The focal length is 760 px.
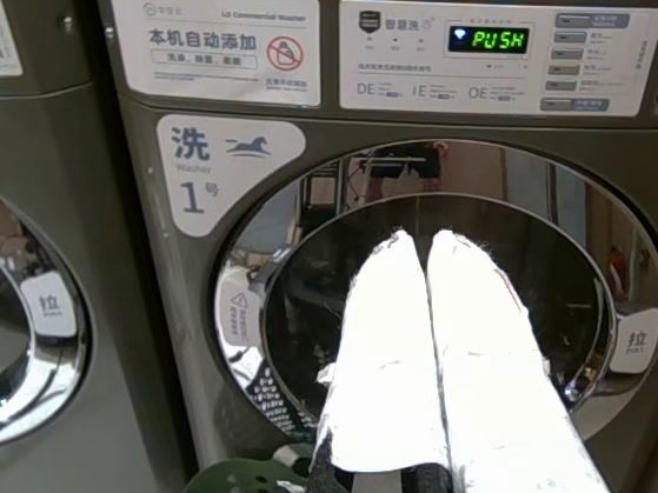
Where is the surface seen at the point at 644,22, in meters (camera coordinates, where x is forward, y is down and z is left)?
(0.654, -0.191, -0.270)

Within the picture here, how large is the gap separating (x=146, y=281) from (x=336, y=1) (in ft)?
1.53

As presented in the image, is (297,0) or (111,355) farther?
(111,355)

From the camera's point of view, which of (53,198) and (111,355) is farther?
(111,355)

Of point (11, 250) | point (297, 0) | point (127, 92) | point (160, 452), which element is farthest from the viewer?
point (160, 452)

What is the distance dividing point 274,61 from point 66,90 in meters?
0.23

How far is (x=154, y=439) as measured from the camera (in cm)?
113.7

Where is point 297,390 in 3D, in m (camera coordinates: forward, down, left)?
(0.973, 0.184, 0.041)

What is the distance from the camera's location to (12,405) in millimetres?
1058

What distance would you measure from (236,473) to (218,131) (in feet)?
1.82

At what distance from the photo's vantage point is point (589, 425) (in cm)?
96.6

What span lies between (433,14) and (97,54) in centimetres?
34.7

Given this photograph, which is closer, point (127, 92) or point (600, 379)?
point (127, 92)

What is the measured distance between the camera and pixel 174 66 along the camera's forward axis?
0.72m

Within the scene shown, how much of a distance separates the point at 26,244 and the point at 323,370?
376 mm

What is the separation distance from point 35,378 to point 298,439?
35.9cm

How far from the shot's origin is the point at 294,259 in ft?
2.79

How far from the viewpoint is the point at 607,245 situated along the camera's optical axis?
0.81m

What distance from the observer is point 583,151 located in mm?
737

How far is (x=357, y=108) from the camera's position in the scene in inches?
28.52

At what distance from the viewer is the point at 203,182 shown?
2.617ft

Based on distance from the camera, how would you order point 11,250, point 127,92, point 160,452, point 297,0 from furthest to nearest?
point 160,452
point 11,250
point 127,92
point 297,0

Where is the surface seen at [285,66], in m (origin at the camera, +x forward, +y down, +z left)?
(0.704, -0.162, 0.039)
